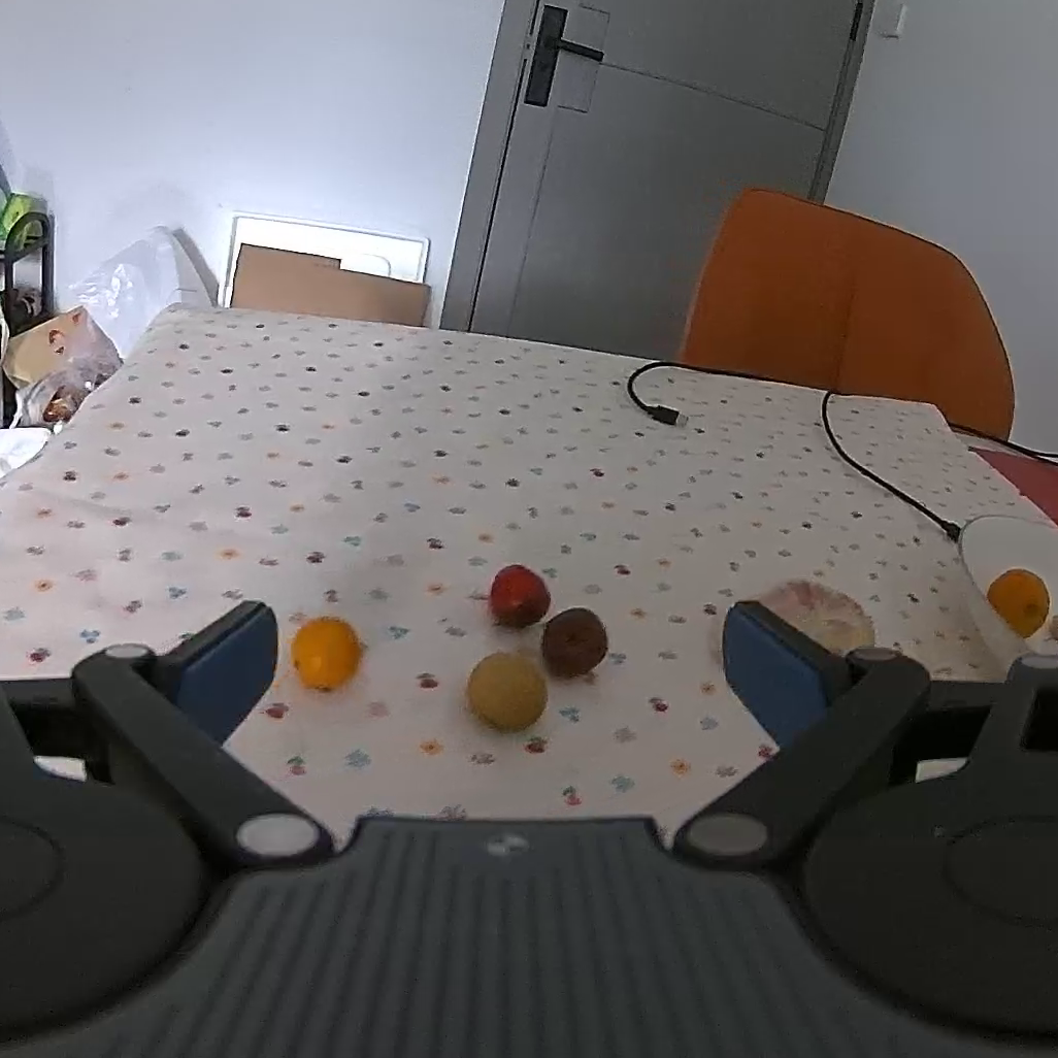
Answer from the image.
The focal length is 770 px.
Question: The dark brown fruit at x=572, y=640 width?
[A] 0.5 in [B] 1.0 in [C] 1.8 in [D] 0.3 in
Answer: B

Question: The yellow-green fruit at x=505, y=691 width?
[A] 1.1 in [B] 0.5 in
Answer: A

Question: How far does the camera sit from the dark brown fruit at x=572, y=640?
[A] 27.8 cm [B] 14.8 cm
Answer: A

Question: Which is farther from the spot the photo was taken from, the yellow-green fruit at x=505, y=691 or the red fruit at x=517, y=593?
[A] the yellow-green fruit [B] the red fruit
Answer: B

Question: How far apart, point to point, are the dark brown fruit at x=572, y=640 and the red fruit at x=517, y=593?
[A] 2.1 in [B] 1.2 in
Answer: B

